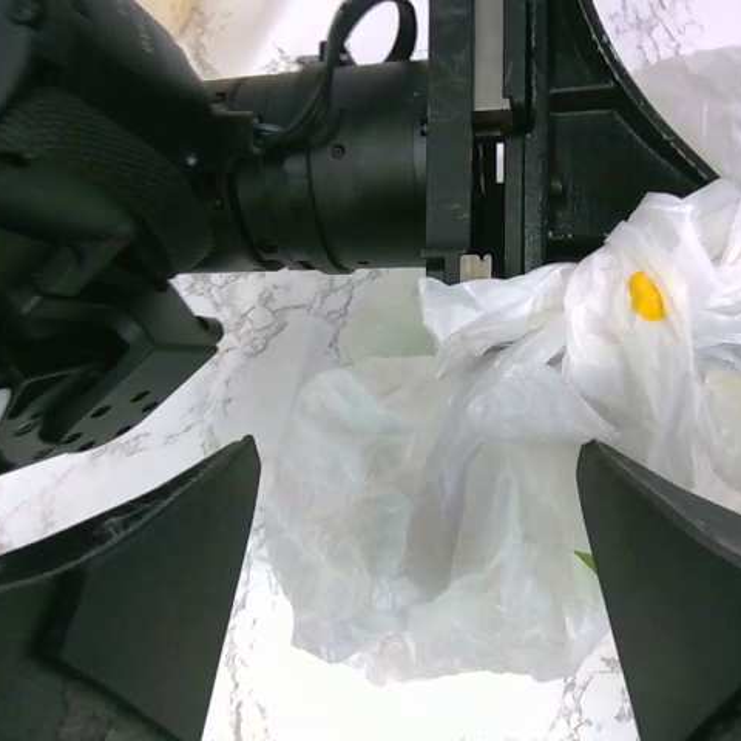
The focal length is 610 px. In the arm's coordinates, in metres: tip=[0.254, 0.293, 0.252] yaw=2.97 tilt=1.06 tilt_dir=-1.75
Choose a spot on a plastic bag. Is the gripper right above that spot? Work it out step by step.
Plastic bag: pixel (534, 363)
Spot straight below the gripper: (415, 479)
Error right in the picture ≈ 0.025 m
Error up in the picture ≈ 0.016 m
Picture right, in the arm's axes = (cos(yaw), sin(yaw)) = (cos(2.97), sin(2.97)) = (-0.985, 0.171)
Picture up, in the arm's axes = (-sin(yaw), cos(yaw)) = (-0.171, -0.985)
Move = error right · picture right + error up · picture up = 0.025 · (-0.985, 0.171) + 0.016 · (-0.171, -0.985) = (-0.027, -0.011) m
Goal = tip + move = (0.254, 0.293) + (-0.027, -0.011) = (0.227, 0.282) m
Length of the move = √((-0.027)² + (-0.011)²) = 0.029 m
Lined up (within 0.02 m)? 0.029 ≥ 0.02, so no
